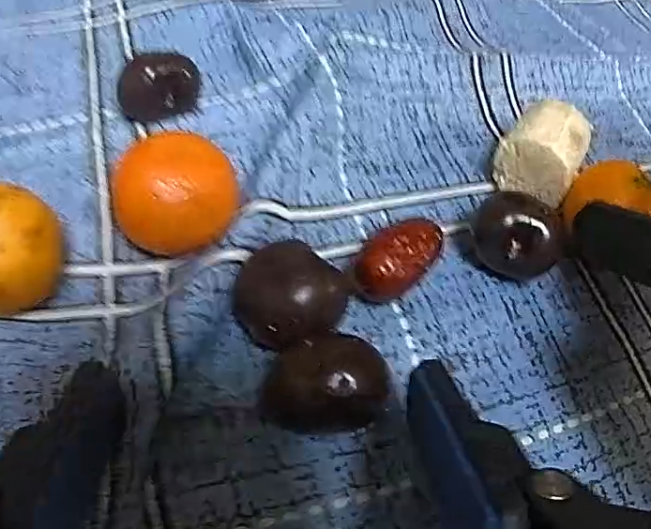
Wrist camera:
(1) What depth would a depth sensor at the camera report for the point at <155, 175>?
Solution: 5.5 in
(2) camera to the point at <643, 480> distance pls
Solution: 5.2 in
(3) Which has the larger distance to the camera, the red date at <396, 260> or the dark plum at <325, 382>?
Solution: the red date
(4) Tell me which of the point at <590, 453> and the point at <274, 165> is more distant from the lens.
Solution: the point at <274, 165>
(5) Estimate depth: the point at <570, 131>.
Solution: 6.9 in
(6) Which has the larger depth value, the point at <62, 137> or the point at <374, 415>?
Solution: the point at <62, 137>
